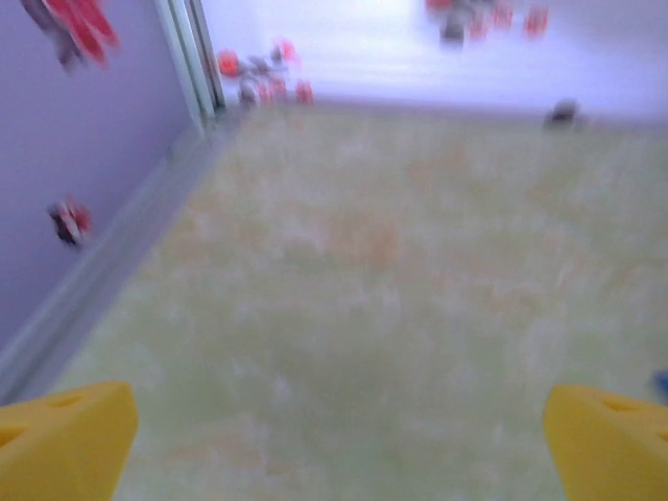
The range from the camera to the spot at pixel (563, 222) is 30.7 cm.
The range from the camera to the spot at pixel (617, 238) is 29.3 cm.
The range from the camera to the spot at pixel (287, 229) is 31.6 cm.
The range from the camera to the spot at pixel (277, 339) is 25.0 cm.
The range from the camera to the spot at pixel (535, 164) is 35.8 cm.
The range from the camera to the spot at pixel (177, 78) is 46.8 cm.
